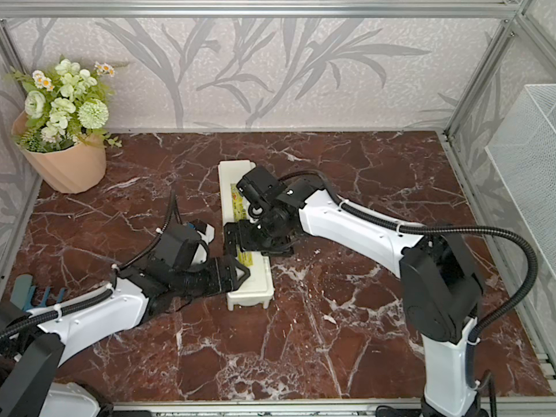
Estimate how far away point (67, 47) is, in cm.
105.7
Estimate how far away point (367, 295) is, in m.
0.920
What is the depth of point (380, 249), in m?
0.551
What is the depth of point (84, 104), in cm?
89.4
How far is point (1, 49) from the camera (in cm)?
101.9
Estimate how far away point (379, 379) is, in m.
0.813
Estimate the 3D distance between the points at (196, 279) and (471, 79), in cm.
90.7
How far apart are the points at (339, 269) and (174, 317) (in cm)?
38.0
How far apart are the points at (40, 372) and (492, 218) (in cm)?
109.1
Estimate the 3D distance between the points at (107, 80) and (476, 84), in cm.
97.8
